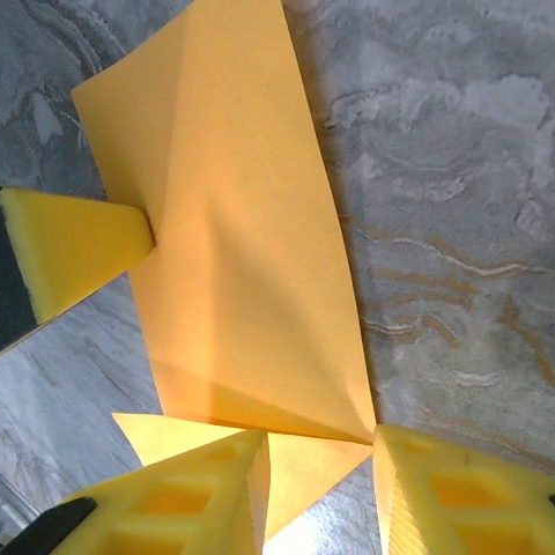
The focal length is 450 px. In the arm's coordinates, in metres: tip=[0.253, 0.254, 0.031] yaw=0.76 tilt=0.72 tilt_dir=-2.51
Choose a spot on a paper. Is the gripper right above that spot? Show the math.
Paper: at (198, 126)
Where the gripper would land: (367, 411)
Offset right in the picture ≈ -0.049 m
Offset up in the picture ≈ 0.063 m
Picture right, in the arm's axes = (cos(yaw), sin(yaw)) = (cos(0.76), sin(0.76)) = (0.725, 0.689)
Picture up, in the arm's axes = (-sin(yaw), cos(yaw)) = (-0.689, 0.725)
Move = offset right × picture right + offset up × picture up = -0.049 × (0.725, 0.689) + 0.063 × (-0.689, 0.725) = (-0.079, 0.012) m
Target = tip + move = (0.253, 0.254) + (-0.079, 0.012) = (0.174, 0.266) m
Length of the move = √((-0.079)² + 0.012²) = 0.080 m
Lined up (within 0.02 m)? 0.080 ≥ 0.02, so no
